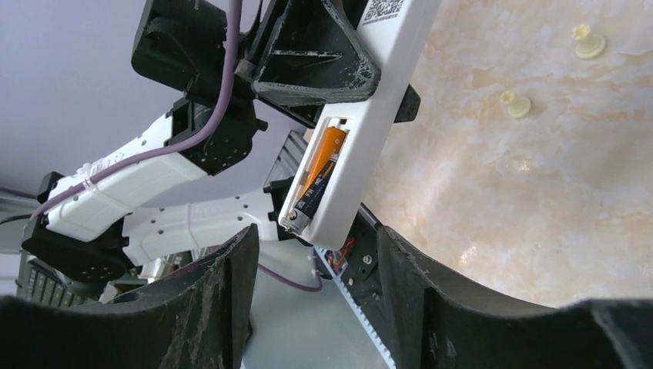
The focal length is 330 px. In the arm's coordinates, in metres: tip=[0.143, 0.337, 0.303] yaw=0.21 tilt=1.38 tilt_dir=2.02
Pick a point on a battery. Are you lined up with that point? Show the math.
Battery: at (305, 209)
Spot straight below the gripper: (320, 233)
Error right in the image ≈ -0.005 m
Error up in the image ≈ 0.011 m
Image right, in the arm's axes = (cos(yaw), sin(yaw)) = (cos(0.21), sin(0.21)) = (0.978, 0.208)
Image up, in the arm's axes = (-sin(yaw), cos(yaw)) = (-0.208, 0.978)
Move = error right · image right + error up · image up = -0.005 · (0.978, 0.208) + 0.011 · (-0.208, 0.978) = (-0.007, 0.010) m
Target = tip + move = (0.143, 0.337) + (-0.007, 0.010) = (0.136, 0.347) m
Length of the move = √((-0.007)² + 0.010²) = 0.012 m
Lined up (within 0.02 m)? 0.012 < 0.02, so yes
